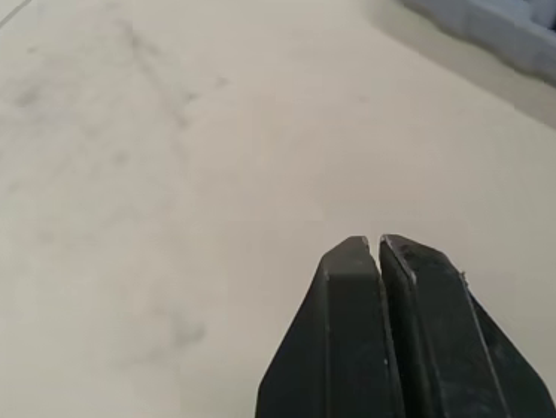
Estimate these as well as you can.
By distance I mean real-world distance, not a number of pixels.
Tell me the distance between point (57, 112) and point (549, 133).

7 inches.

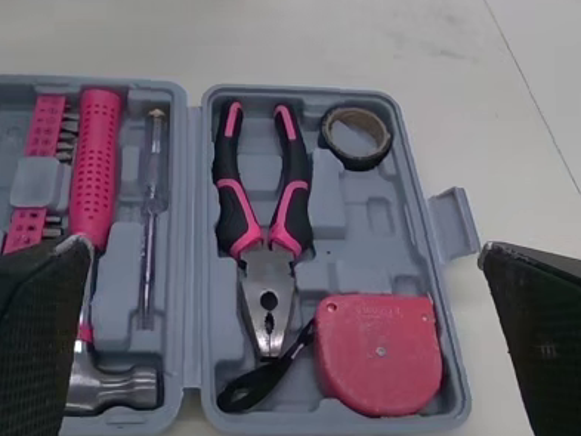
Tell me the distance between point (176, 294) and point (105, 11).

9 inches.

